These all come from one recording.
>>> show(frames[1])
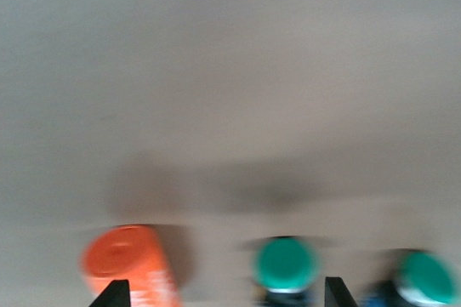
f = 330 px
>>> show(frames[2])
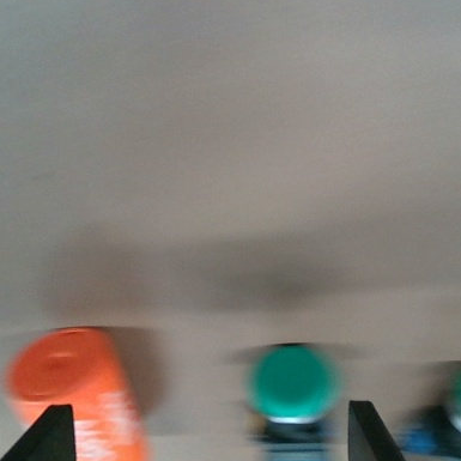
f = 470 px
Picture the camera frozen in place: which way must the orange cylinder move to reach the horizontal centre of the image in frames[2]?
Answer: Right
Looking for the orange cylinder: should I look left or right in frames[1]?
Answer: Left
